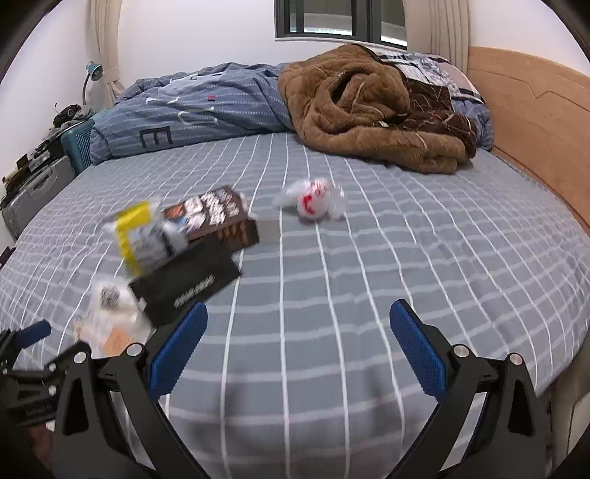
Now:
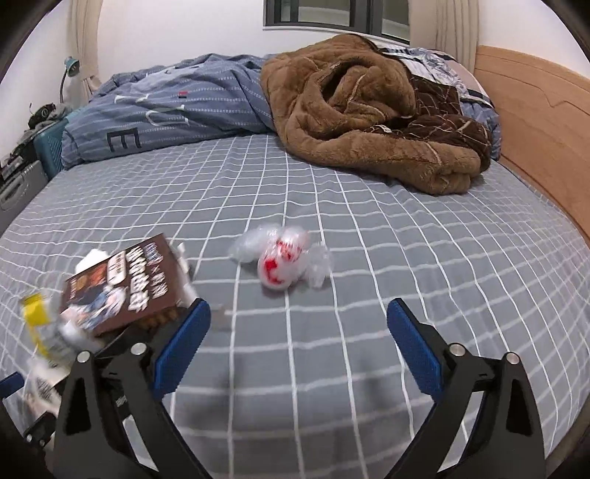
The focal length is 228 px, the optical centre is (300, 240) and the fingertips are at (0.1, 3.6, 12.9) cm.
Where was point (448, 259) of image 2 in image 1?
[441, 224]
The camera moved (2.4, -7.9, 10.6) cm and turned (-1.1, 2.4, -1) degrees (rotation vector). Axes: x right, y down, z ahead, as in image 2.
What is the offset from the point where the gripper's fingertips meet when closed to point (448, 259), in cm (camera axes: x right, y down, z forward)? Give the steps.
Match in image 1: (441, 224)
Lens distortion: too large to triangulate
Estimated depth ≈ 25.4 cm
Right of the camera ≈ 19.4 cm
Down from the camera ≈ 2.6 cm
From the fingertips = (right, down, depth) - fingertips = (19.4, 2.6, 25.4) - (0.1, 3.6, 12.9) = (19.3, -1.0, 12.5) cm
Between the fingers? no
